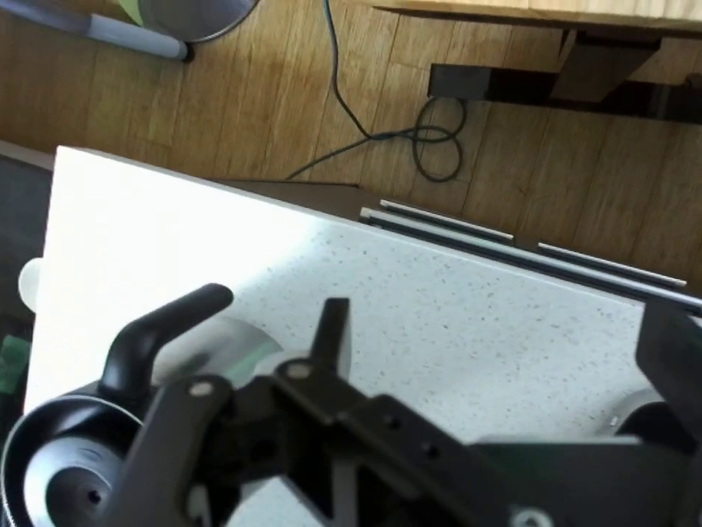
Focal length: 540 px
Give the depth of the handle at <162, 334> relative to the camera. Answer in a sentence.
Answer: The handle at <162, 334> sits 34.6cm from the camera.
Where along the depth axis is the spot at <602, 138>, counting from the camera? Answer in a sentence.
Answer: The camera sees the spot at <602, 138> at a depth of 120.8cm.
Tell me the distance from the viewpoint to the spot at <400, 166>. Answer in a sentence.
Answer: The camera depth at the spot at <400, 166> is 135.4cm.
what is distance between the spot at <400, 166> and the handle at <162, 334>
Answer in a sentence.
Answer: The 3D distance between the spot at <400, 166> and the handle at <162, 334> comes to 107.7cm.
